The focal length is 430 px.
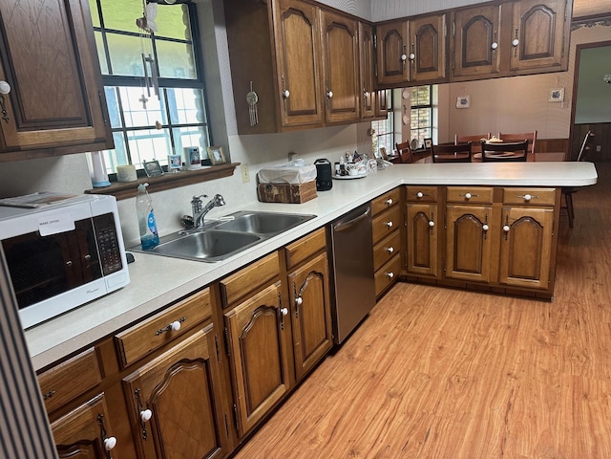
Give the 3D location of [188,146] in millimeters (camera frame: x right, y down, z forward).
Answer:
(-652, -460, 2398)

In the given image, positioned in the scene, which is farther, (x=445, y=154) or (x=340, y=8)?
(x=445, y=154)

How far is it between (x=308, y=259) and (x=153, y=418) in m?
1.03

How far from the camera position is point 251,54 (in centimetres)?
240

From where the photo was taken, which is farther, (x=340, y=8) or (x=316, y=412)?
(x=340, y=8)

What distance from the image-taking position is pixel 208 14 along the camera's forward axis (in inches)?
92.9

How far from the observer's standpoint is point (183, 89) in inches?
92.7

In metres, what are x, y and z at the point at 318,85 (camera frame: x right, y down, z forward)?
(0.08, -0.91, 2.73)

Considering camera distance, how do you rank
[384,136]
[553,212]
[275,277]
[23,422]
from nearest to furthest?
[23,422]
[275,277]
[553,212]
[384,136]

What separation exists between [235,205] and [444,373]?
1492 millimetres

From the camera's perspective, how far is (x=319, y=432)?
1.92 meters

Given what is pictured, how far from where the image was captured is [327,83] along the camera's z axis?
2840mm

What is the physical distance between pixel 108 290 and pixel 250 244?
622 millimetres

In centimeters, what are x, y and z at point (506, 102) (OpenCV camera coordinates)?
(344, -217, 737)

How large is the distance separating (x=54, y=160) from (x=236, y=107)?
1.15m

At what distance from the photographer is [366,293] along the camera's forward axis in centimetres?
276

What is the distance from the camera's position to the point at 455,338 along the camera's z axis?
2607mm

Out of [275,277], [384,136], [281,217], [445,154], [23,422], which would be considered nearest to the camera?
[23,422]

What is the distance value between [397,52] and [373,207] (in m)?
1.44

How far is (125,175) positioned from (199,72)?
0.84m

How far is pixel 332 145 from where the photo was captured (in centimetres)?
354

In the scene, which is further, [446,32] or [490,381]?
[446,32]

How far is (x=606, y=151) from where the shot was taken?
9.01 metres
